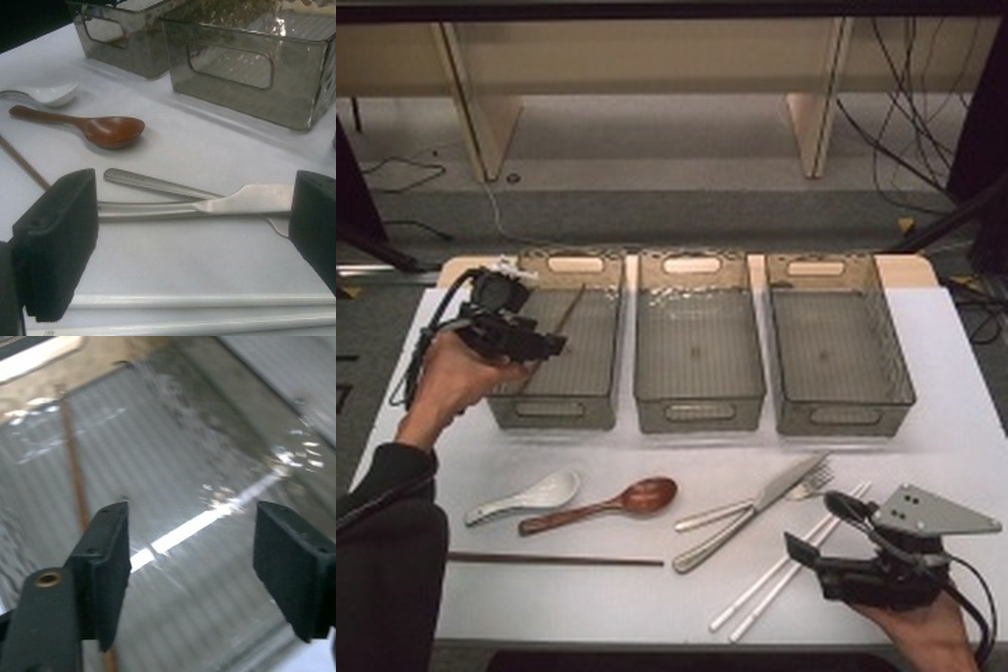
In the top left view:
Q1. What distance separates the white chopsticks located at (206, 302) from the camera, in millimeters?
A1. about 165 millimeters

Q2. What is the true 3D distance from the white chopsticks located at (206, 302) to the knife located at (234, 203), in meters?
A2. about 0.065 meters

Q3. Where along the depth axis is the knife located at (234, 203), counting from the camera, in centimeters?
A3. about 20.1 centimeters

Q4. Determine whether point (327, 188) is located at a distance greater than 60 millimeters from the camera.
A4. yes

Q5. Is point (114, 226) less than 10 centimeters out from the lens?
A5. no

